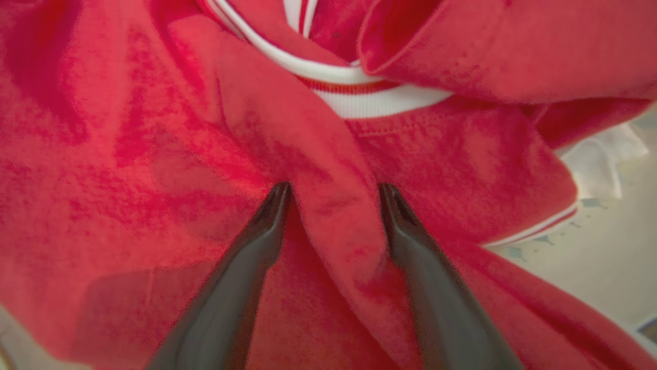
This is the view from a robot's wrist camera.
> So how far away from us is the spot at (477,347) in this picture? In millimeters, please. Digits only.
52
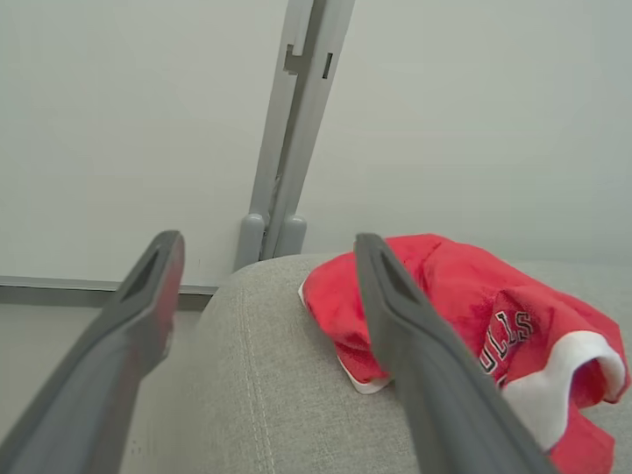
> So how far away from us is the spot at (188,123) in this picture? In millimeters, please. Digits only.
579
